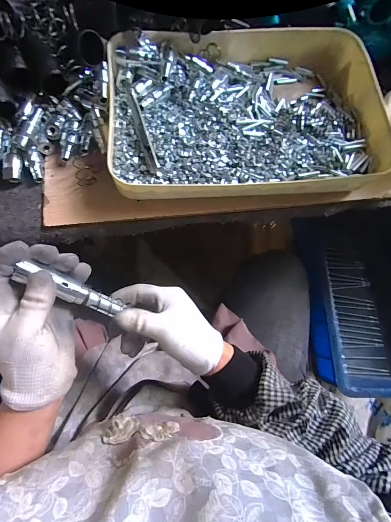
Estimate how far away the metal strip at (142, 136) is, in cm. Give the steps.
Edges: (129, 92), (156, 174)
True size: about 10.1 cm
Size in the image = sqrt((156 - 129)^2 + (174 - 92)^2) = 86 px
Focal length: about 280 px
Distance = focal length * true size / size in the image = 280 * 10.1 / 86 = 32.9 cm
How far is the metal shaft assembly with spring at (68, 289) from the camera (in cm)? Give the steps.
Edges: (14, 267), (122, 310)
True size: about 11.7 cm
Size in the image = sqrt((122 - 14)^2 + (310 - 267)^2) = 116 px
Distance = focal length * true size / size in the image = 280 * 11.7 / 116 = 28.2 cm
